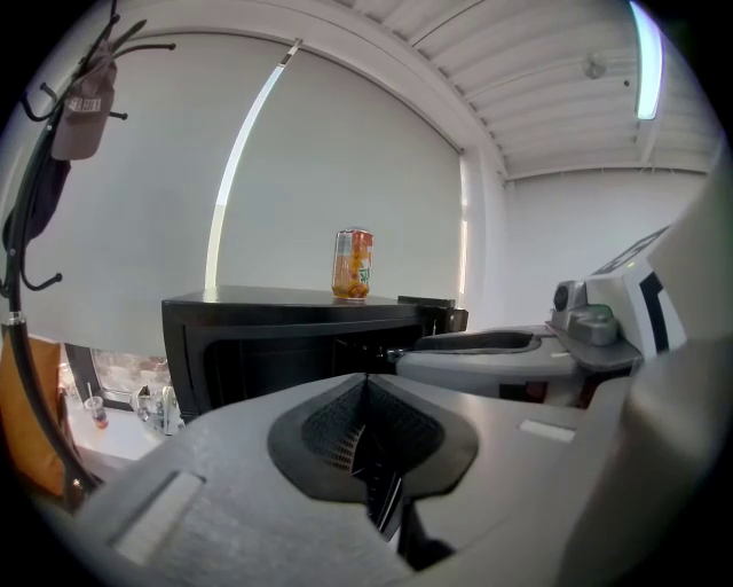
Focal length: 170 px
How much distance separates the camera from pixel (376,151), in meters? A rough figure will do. about 0.85 meters
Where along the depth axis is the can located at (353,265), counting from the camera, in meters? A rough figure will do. about 0.26 meters
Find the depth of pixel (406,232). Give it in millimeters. about 1026 millimeters
